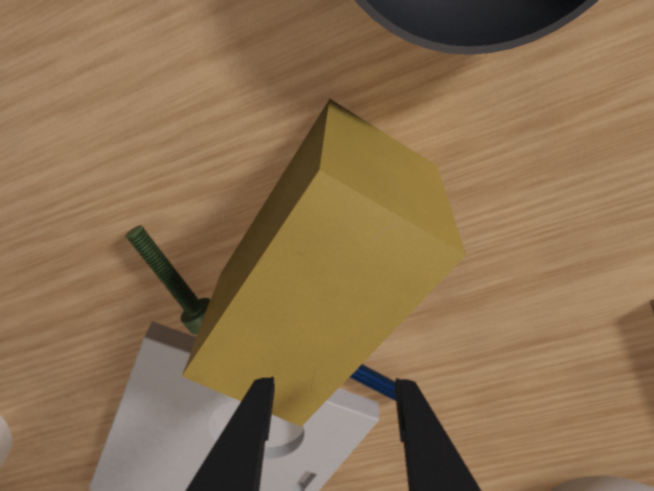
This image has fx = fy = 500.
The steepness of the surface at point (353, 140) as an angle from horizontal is 90°.
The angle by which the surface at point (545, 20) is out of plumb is 6°.
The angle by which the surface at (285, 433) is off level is 0°.
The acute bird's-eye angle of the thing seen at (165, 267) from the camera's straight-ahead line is 29°.
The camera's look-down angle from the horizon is 56°.
